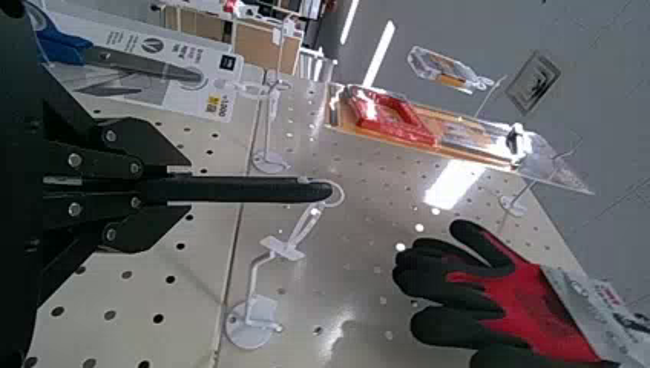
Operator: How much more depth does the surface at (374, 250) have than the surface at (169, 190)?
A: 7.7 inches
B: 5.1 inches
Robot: A
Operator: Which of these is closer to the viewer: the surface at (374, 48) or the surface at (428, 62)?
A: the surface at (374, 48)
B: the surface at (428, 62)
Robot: B
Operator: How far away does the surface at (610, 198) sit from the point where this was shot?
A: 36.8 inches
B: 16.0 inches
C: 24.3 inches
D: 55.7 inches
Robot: D
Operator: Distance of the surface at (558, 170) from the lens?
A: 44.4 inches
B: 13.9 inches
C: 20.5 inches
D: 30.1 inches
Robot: B
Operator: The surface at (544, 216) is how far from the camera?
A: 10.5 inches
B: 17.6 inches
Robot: B
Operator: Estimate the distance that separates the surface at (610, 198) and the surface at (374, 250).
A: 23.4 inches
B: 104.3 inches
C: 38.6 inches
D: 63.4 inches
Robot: D
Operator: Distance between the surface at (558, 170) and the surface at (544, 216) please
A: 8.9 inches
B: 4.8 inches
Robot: B
